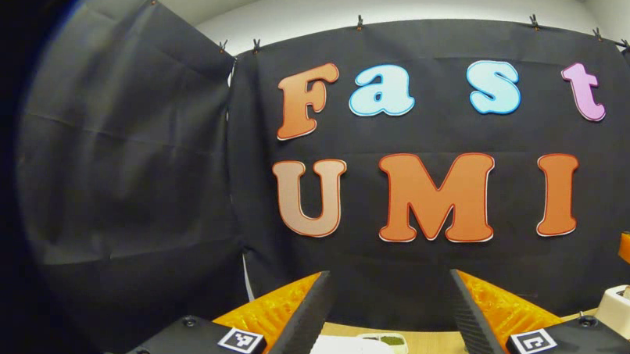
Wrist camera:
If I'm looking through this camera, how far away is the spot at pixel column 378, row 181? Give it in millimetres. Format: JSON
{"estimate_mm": 827}
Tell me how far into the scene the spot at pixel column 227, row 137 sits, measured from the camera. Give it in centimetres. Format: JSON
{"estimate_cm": 122.1}
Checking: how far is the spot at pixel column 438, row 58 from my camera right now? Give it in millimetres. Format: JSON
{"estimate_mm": 758}
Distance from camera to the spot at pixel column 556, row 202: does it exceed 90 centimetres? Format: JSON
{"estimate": false}
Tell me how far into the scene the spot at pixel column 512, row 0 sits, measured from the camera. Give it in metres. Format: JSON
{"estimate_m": 0.706}
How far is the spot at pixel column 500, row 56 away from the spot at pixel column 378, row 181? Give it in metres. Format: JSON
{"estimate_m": 0.723}
